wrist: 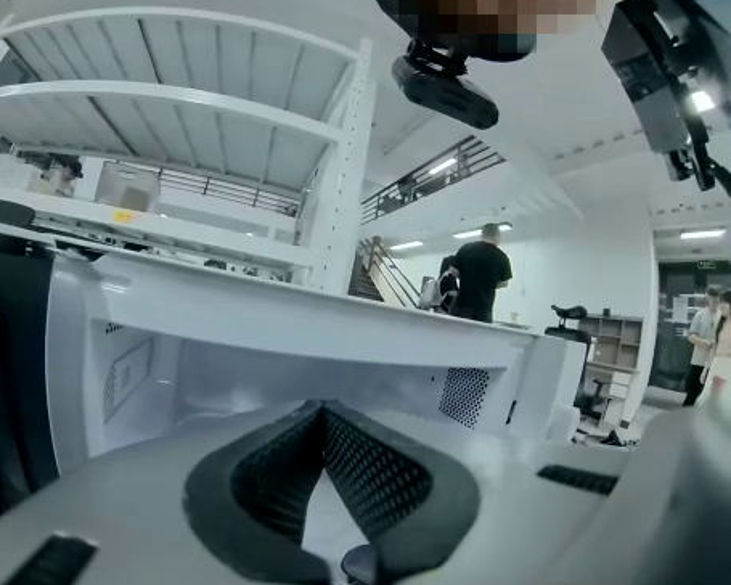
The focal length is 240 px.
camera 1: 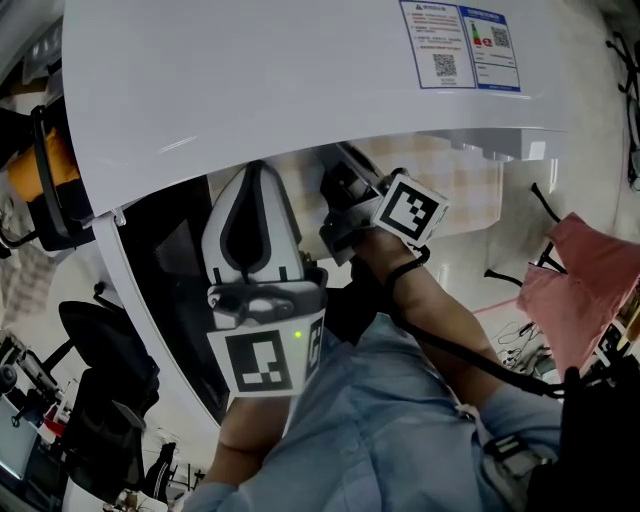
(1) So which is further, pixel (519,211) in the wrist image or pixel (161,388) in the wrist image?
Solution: Pixel (519,211) in the wrist image.
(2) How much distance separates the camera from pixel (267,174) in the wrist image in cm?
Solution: 101.3 centimetres.
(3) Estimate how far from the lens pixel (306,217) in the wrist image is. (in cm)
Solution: 99.4 centimetres.
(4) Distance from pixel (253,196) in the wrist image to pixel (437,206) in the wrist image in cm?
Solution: 425.2 centimetres.
